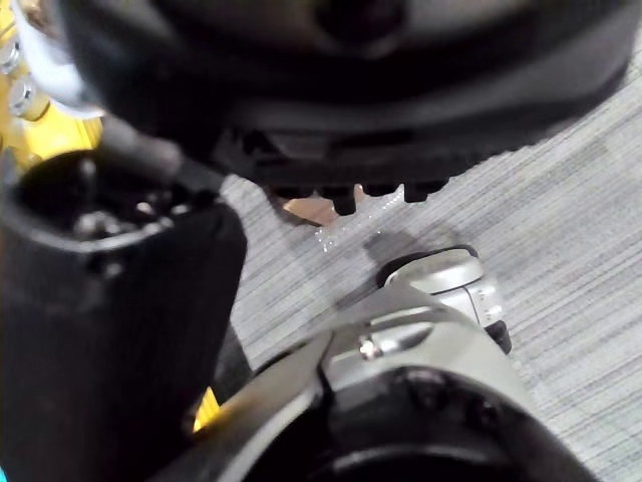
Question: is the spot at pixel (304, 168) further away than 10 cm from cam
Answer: no

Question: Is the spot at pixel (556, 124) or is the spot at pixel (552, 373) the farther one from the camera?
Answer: spot at pixel (552, 373)

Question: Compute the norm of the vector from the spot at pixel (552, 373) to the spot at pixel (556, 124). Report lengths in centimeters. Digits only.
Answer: 65.6

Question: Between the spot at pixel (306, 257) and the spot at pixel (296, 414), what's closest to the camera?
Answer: spot at pixel (296, 414)

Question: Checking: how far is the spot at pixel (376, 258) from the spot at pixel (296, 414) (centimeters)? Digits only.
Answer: 60.7

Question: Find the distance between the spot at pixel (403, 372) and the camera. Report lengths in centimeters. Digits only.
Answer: 6.1

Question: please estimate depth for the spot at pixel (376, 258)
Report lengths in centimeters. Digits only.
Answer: 65.8

